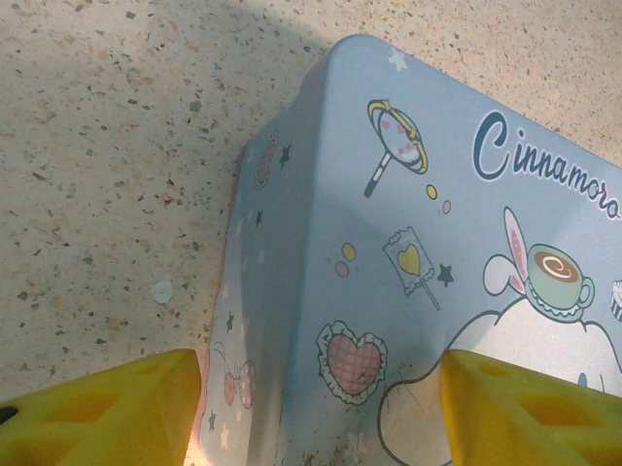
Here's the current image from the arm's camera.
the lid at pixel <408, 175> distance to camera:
10.0 centimetres
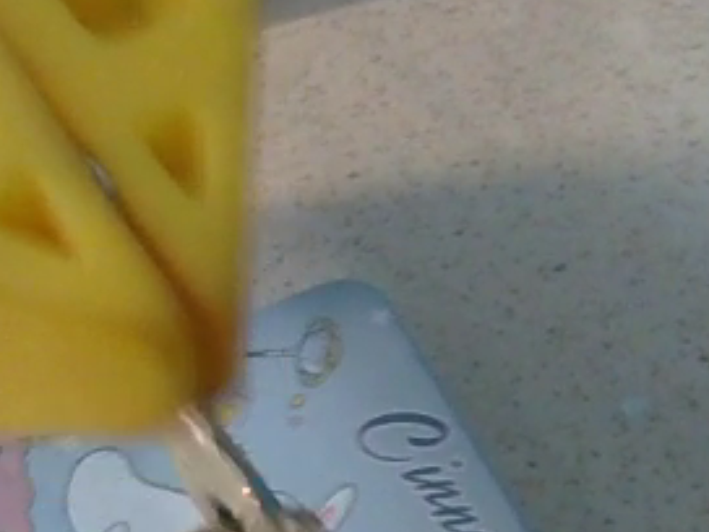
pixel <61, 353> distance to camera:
7.0 centimetres
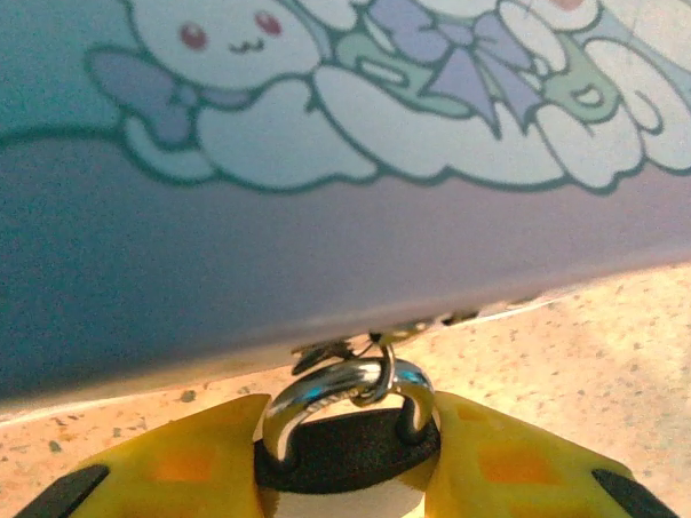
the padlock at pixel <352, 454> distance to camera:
7.4 centimetres
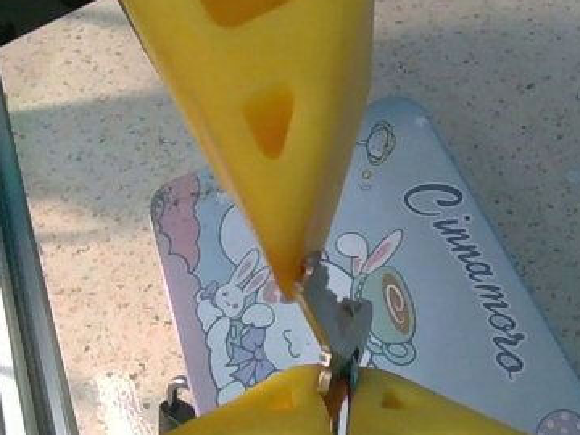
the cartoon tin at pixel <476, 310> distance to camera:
22.8 centimetres
